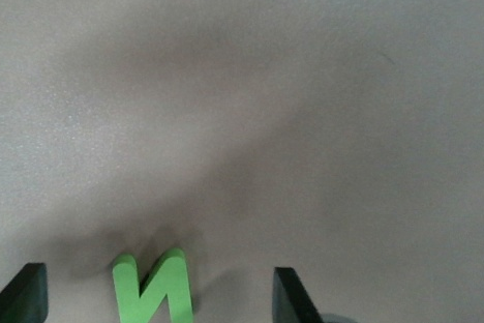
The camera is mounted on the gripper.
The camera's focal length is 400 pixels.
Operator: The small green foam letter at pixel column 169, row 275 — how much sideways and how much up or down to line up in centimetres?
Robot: Right 0.4 cm; up 0.6 cm
